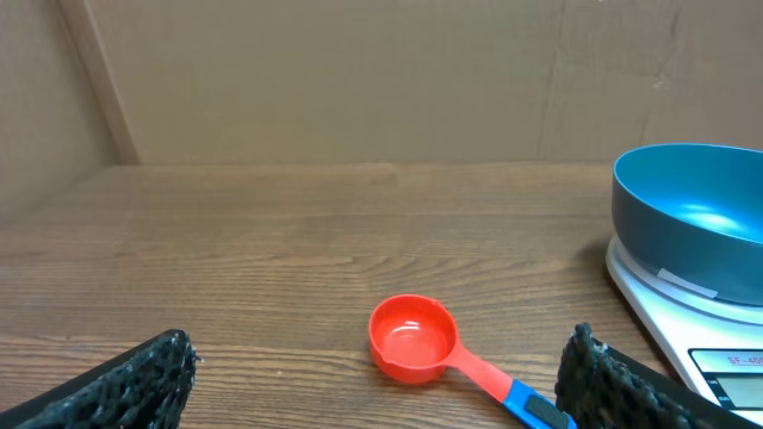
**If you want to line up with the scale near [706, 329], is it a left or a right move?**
right

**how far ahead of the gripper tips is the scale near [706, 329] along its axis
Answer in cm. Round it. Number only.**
14

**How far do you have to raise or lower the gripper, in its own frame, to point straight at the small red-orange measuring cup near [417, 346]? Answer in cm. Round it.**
14 down

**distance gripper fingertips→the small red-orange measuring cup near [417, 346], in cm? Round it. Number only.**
21

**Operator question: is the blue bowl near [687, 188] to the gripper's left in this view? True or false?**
false

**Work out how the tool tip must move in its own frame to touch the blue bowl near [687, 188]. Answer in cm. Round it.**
29 right; 6 down; 27 forward

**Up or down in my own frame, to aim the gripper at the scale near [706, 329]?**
down

